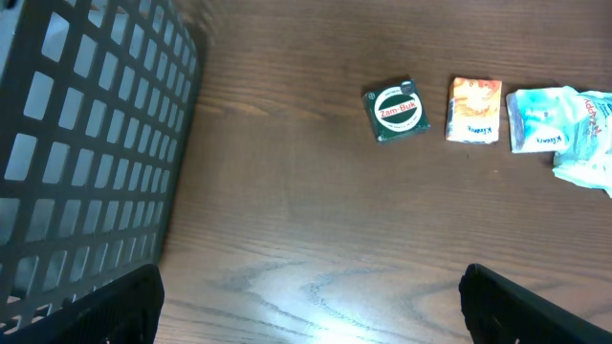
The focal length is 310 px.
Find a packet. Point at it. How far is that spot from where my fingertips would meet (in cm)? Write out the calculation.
Where the fingertips would meet: at (305, 282), depth ≈ 9.5 cm
Packet: at (472, 124), depth ≈ 36.2 cm
Forward = object depth - fingertip depth = 36.2 - 9.5 = 26.7 cm
Right of the fingertips ≈ 19.4 cm
Down from the fingertips ≈ -9.0 cm
Distance = √(forward² + right² + down²) = √(26.7² + 19.4² + (-9.0)²) = 34.2 cm
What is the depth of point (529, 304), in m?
0.07
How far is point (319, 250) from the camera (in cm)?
38.2
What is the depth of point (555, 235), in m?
0.37
